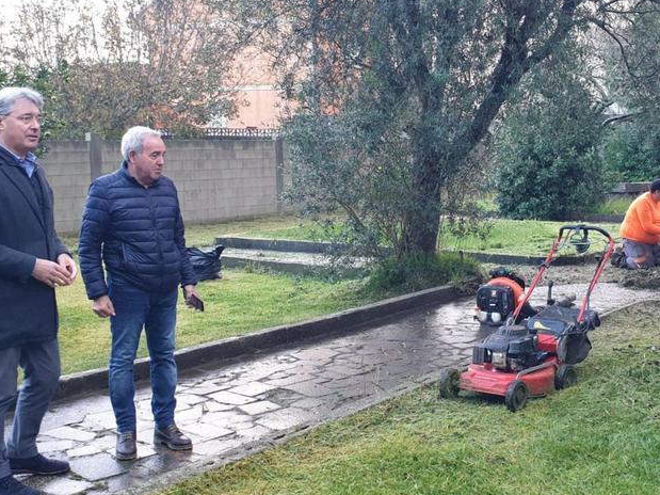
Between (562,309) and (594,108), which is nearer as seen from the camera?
(562,309)

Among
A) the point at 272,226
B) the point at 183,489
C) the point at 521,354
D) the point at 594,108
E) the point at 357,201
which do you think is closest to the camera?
the point at 183,489

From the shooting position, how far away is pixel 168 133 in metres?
20.9

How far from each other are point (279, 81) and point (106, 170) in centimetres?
819

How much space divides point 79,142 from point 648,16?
10858 millimetres

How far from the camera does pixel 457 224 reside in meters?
10.9

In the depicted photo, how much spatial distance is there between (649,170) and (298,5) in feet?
56.1

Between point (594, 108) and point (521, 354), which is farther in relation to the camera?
point (594, 108)

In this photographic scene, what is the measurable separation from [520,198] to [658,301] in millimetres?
9831

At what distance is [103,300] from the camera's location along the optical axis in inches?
203

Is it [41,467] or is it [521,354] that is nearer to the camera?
[41,467]

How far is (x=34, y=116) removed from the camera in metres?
4.82

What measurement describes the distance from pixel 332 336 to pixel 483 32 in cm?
395

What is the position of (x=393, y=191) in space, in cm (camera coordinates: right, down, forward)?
(73, -64, 1002)

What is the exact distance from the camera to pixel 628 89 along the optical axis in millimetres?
12006

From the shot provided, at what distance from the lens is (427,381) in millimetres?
6680

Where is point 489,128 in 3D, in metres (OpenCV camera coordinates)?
(1.96, -1.46, 10.66)

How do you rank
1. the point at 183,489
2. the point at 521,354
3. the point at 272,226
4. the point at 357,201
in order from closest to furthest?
the point at 183,489
the point at 521,354
the point at 357,201
the point at 272,226

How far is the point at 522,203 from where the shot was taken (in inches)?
763

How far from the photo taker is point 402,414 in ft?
19.4

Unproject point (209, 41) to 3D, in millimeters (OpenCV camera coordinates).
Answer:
(-1573, -2702, 11613)

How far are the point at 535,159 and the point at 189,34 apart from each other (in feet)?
30.3

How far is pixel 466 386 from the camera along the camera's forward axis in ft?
20.0
